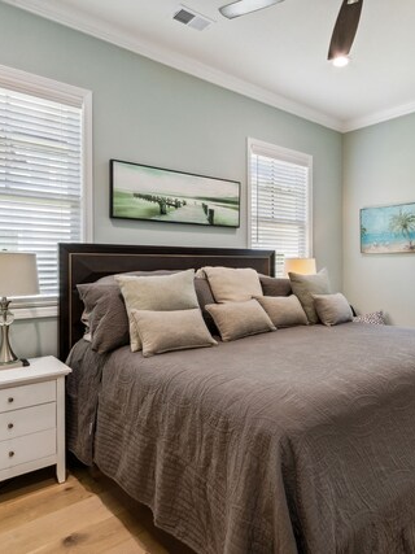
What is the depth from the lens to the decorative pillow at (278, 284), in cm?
321.9
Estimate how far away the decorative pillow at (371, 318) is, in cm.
432.0
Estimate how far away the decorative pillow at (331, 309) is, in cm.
309.2
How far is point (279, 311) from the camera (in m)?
2.916
